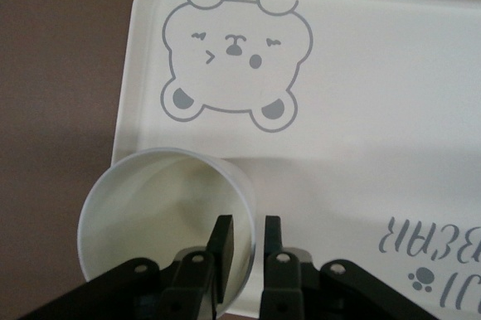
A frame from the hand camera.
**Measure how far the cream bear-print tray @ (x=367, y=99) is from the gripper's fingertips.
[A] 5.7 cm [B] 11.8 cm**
[B]

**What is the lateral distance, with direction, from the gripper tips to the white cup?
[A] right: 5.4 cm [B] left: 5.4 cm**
[B]

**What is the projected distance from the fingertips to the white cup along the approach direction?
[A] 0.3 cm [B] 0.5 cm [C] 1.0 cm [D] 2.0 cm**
[D]

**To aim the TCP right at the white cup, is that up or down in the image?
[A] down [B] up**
[B]

